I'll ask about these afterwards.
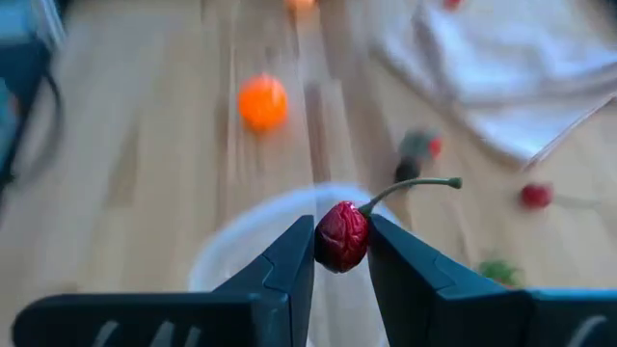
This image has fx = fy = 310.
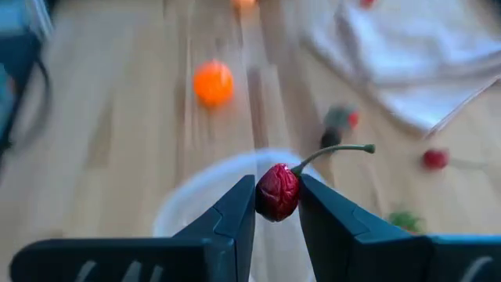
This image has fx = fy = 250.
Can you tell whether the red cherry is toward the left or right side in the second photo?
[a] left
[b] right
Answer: b
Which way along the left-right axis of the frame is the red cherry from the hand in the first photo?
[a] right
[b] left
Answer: a
